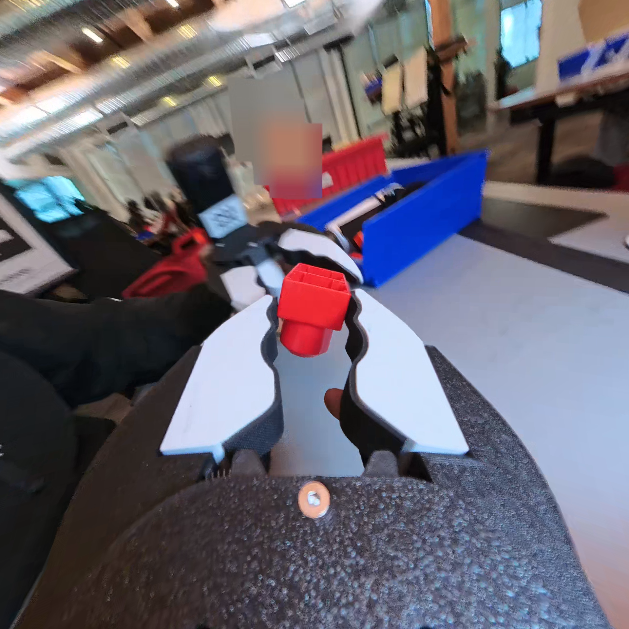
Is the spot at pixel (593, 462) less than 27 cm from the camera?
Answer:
Yes.
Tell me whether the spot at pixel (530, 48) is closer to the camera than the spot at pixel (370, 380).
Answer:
No.
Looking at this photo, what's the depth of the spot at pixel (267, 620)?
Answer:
~3.7 cm.
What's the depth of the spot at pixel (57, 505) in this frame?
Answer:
~24.4 cm.
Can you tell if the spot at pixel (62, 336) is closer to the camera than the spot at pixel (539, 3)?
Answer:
Yes.
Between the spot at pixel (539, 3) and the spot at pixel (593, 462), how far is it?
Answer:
~640.2 cm.
